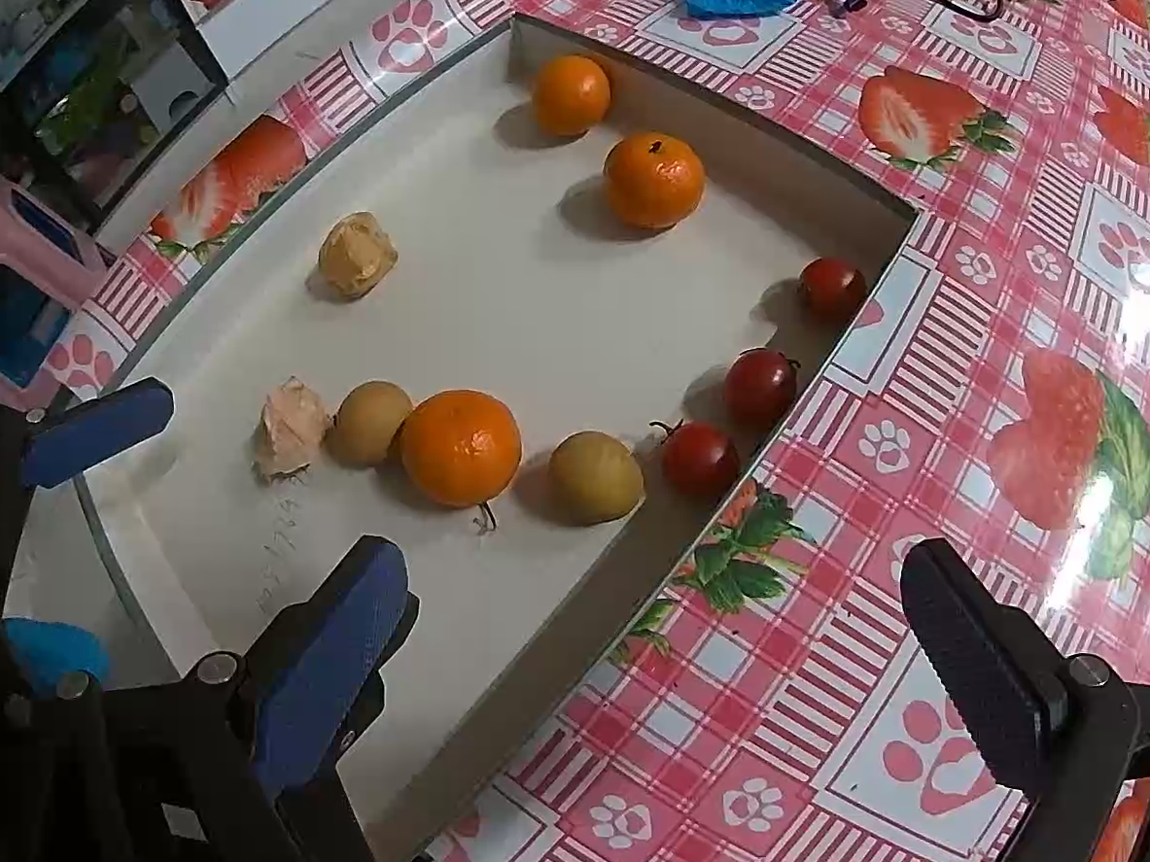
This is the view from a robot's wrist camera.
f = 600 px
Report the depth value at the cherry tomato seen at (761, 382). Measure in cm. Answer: 18 centimeters
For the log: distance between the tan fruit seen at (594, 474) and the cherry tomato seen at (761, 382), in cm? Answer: 6 centimeters
